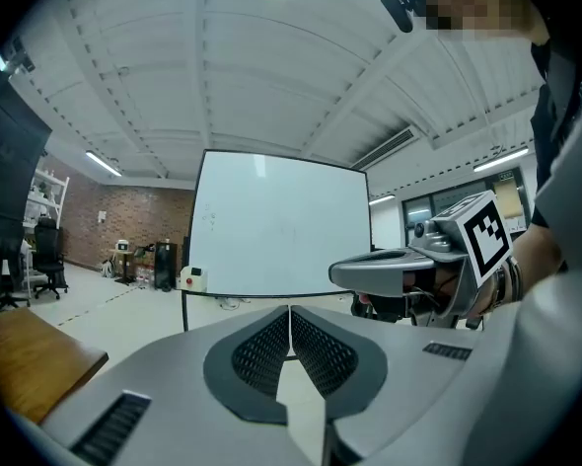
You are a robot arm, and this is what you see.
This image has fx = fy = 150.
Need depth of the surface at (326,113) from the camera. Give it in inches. 65.7 inches.
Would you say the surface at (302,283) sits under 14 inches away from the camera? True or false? False.
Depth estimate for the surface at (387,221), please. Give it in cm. 443.8 centimetres.
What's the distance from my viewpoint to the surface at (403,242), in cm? 411.0 centimetres.
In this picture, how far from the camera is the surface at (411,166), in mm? 2705 millimetres.
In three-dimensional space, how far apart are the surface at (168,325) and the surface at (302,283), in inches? 79.1 inches.
